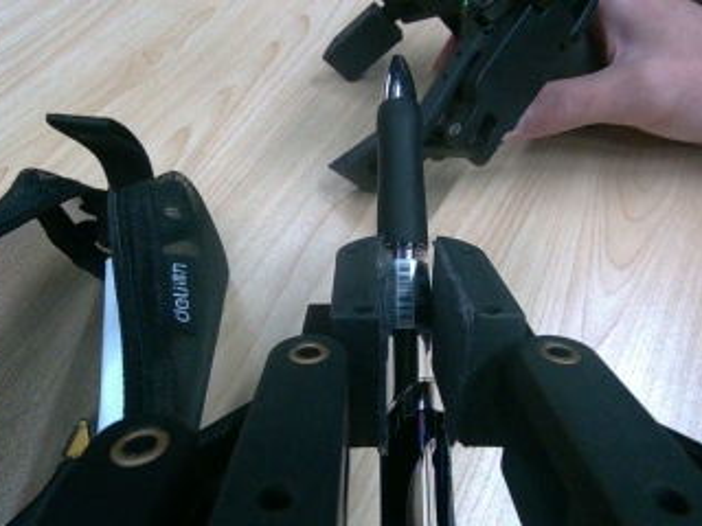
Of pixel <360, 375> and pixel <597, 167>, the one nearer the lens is pixel <360, 375>.
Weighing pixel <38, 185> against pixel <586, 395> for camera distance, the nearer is pixel <586, 395>.
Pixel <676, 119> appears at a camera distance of 0.191 m.
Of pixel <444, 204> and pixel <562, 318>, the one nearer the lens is pixel <562, 318>.
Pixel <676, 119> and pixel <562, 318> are 0.094 m apart.
